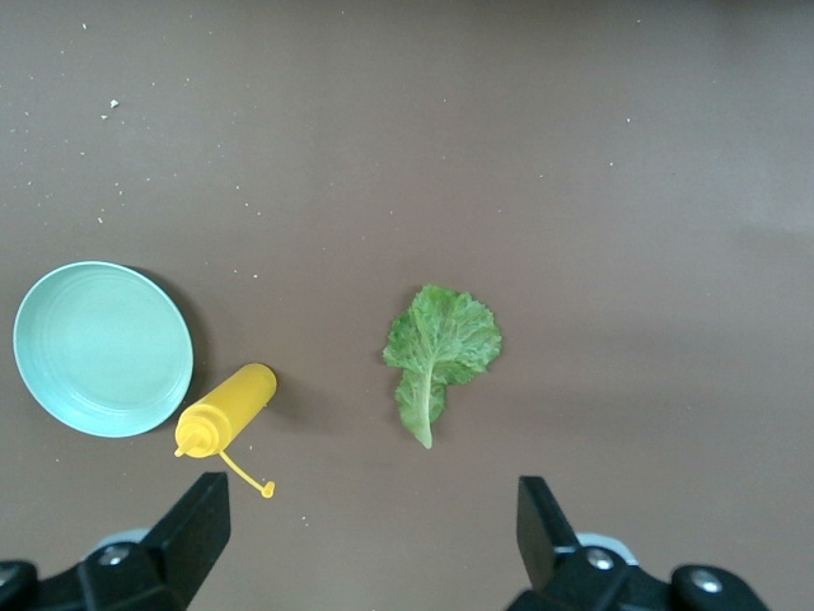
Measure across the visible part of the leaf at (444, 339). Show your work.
Physical size ≈ 14.1 cm
Edge pixels: (398, 402), (474, 299)
Apparent size = √((474 − 398)² + (402 − 299)²) = 128 px
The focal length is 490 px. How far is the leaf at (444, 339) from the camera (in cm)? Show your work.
Depth = focal length × physical size / apparent size = 490 × 14.1 / 128 = 54.0 cm
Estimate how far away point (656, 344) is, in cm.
53.9
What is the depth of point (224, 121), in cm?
50.8
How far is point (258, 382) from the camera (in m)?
0.51
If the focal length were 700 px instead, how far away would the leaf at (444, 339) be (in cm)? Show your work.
Depth = focal length × physical size / apparent size = 700 × 14.1 / 128 = 77.1 cm
